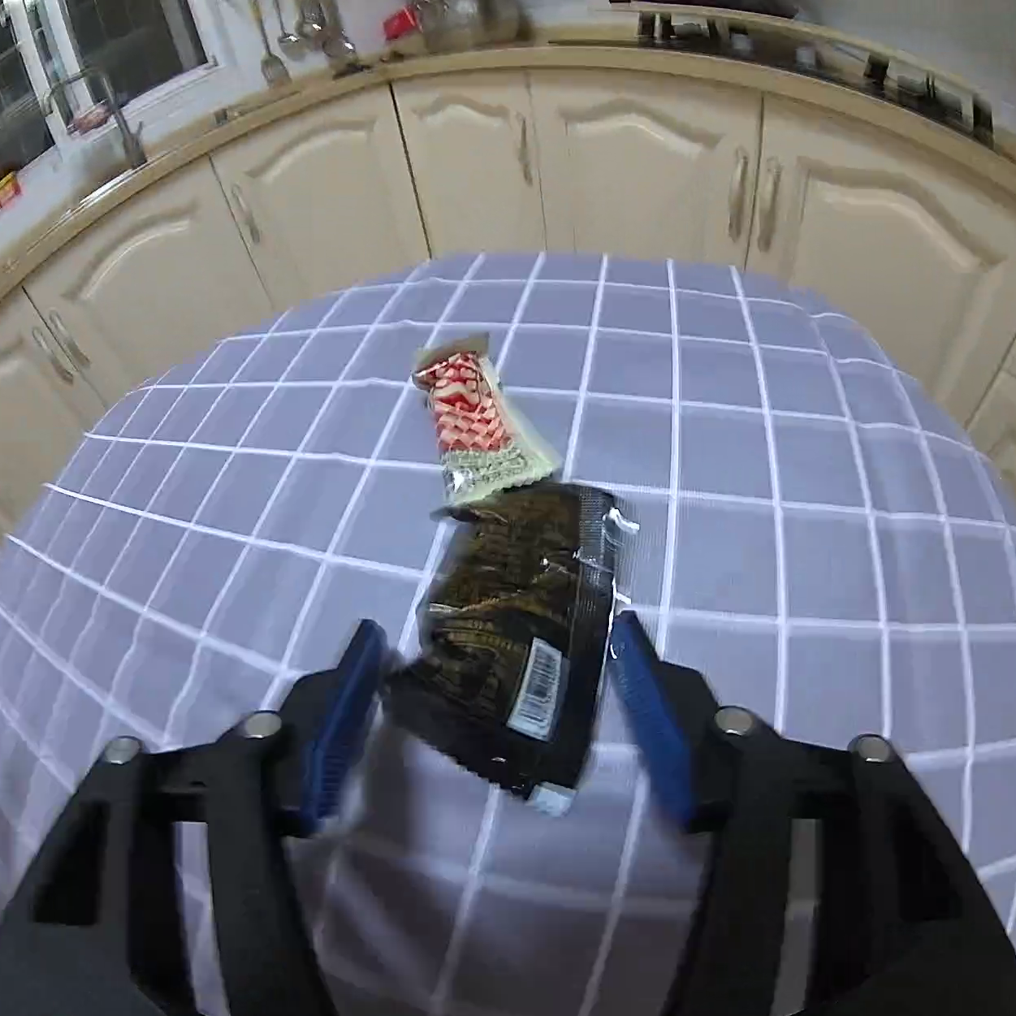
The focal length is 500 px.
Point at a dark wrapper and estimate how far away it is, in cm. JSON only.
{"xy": [501, 687], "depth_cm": 10.6}
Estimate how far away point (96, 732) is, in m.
0.119
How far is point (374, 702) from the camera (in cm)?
11.8
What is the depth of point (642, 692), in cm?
9.4
